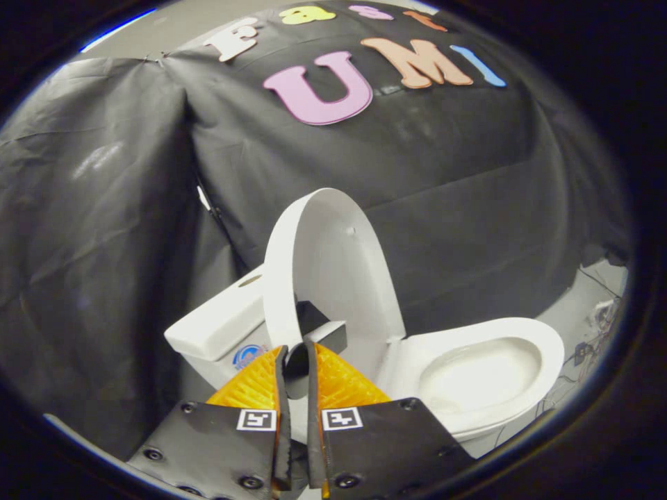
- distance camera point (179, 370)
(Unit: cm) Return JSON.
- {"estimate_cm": 35.4}
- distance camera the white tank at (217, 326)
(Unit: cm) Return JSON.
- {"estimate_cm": 20.9}
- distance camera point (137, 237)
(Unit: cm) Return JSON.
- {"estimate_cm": 35.5}
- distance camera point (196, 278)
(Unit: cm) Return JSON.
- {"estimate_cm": 51.5}
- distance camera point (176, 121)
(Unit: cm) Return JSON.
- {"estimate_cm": 46.5}
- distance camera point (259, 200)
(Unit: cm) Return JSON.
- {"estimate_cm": 63.5}
